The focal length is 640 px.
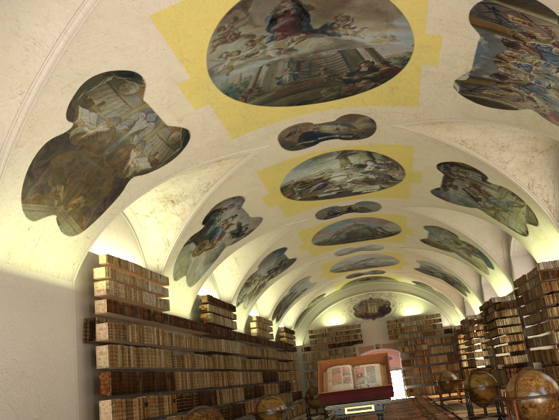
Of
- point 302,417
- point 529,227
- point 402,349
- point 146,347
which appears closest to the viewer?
point 146,347

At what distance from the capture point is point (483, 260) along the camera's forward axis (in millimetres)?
25124

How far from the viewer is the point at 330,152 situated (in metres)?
17.2

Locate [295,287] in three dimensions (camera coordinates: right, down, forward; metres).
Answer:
(0.85, 4.08, 33.59)

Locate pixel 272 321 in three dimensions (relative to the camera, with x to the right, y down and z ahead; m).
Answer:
(-0.36, 5.98, 34.04)

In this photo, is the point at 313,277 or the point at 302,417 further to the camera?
the point at 313,277

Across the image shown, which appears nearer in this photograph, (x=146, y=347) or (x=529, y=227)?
(x=146, y=347)

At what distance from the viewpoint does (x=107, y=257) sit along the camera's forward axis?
1370 centimetres

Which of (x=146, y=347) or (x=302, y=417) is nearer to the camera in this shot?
(x=146, y=347)

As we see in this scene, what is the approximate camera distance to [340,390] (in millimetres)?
10639

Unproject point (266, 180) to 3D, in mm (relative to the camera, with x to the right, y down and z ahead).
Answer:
(-375, -821, 18008)

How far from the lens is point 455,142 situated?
1570 cm

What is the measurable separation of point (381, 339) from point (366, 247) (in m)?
12.7

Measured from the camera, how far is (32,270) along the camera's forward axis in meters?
11.7

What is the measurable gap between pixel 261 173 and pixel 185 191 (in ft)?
7.05

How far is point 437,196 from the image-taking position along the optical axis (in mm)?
20530

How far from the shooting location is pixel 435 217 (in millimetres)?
23235

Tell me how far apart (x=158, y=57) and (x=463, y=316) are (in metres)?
32.8

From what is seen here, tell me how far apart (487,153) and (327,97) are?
472 centimetres

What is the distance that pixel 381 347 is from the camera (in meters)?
40.9

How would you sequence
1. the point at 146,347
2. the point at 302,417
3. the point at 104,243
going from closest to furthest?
the point at 104,243 < the point at 146,347 < the point at 302,417

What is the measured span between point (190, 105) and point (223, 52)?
1.63 m

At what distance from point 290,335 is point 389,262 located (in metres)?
7.73
